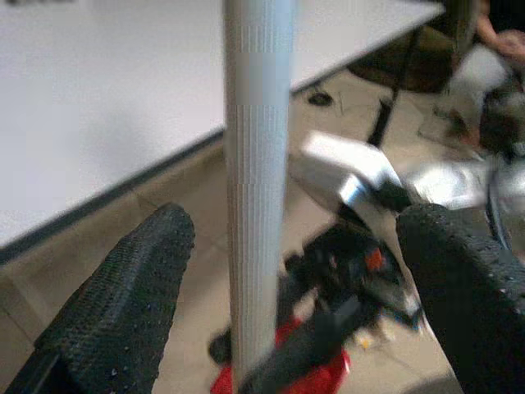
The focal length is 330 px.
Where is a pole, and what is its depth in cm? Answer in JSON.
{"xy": [257, 25], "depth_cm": 8.1}
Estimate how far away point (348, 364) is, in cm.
76.6
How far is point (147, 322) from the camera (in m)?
0.067
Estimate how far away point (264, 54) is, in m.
0.084
